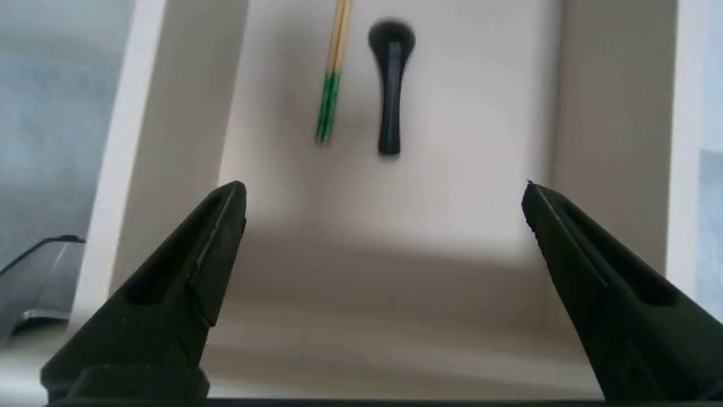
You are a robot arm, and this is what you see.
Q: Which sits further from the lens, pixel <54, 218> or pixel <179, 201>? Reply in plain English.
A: Probably pixel <54, 218>.
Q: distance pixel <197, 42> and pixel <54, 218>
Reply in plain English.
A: It's about 684 millimetres.
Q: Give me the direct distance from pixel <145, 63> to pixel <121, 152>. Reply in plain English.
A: approx 58 millimetres
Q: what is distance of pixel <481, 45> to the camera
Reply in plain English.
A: Depth: 315 millimetres.
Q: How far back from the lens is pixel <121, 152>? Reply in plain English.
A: Somewhere near 225 millimetres.
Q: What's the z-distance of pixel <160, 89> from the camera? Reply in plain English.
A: Looks like 242 millimetres.
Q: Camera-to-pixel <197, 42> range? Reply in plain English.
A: About 276 millimetres from the camera.
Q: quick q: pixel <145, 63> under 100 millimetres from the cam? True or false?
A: False.
